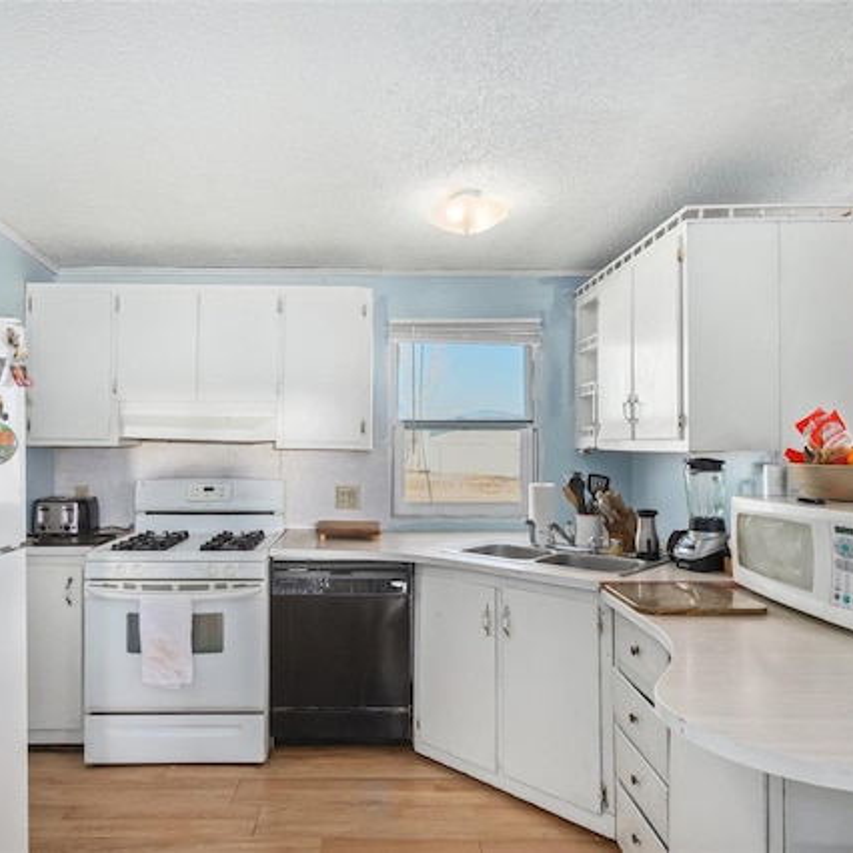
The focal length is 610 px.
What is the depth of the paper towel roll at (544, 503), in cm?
282.6
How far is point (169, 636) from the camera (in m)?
2.627
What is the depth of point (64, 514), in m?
3.078
